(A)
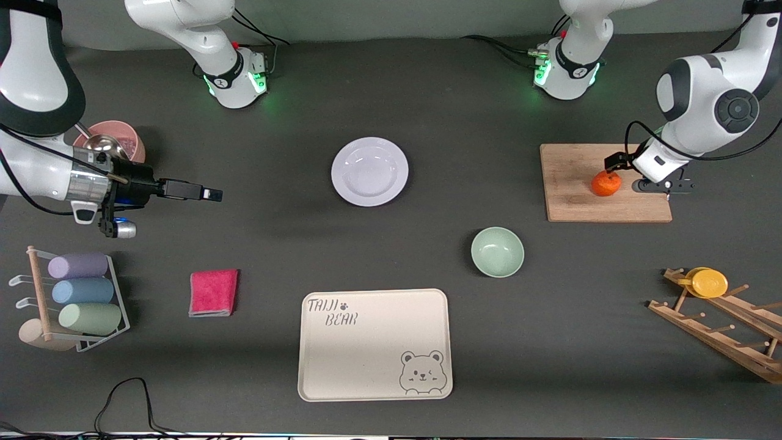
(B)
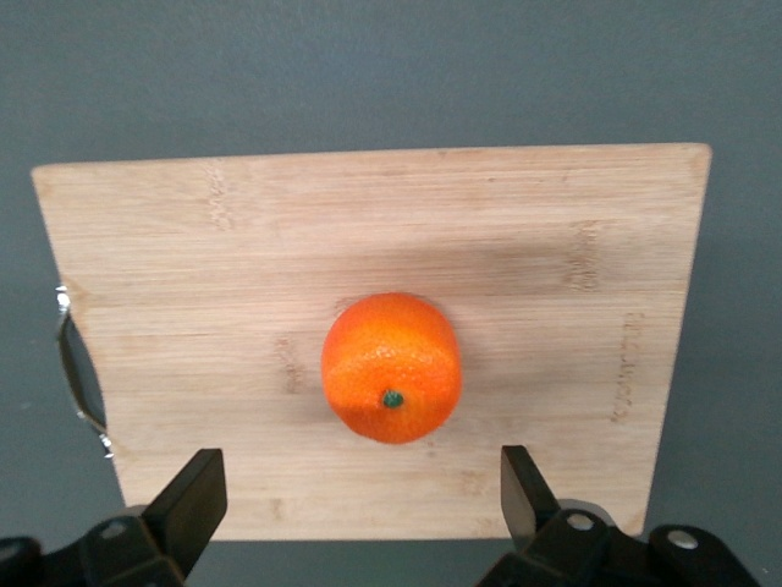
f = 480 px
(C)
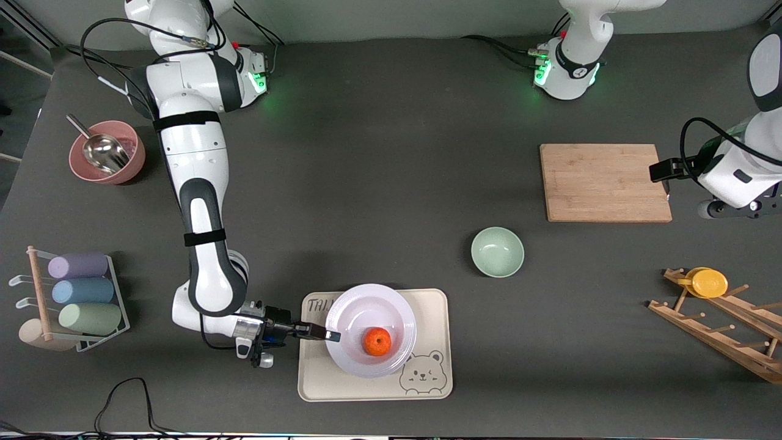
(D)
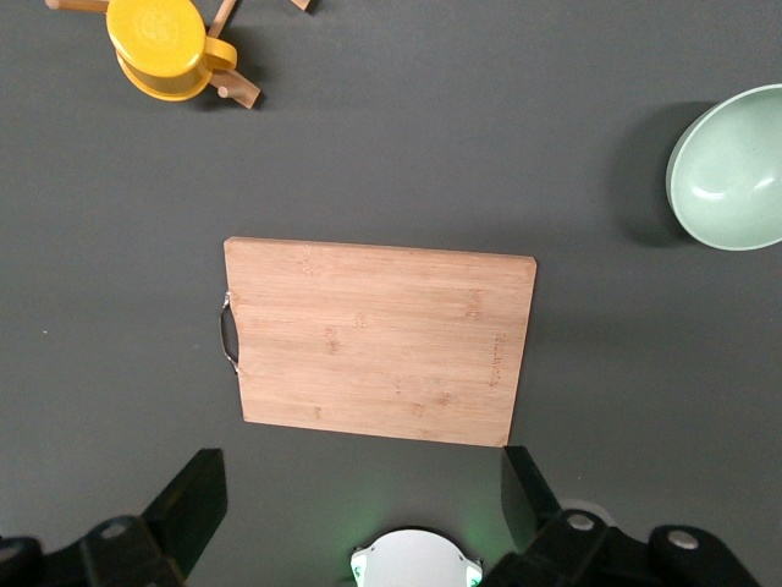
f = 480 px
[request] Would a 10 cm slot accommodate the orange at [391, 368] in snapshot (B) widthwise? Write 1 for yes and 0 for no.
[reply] 1
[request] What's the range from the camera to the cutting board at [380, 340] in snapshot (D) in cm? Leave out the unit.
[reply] 53.3
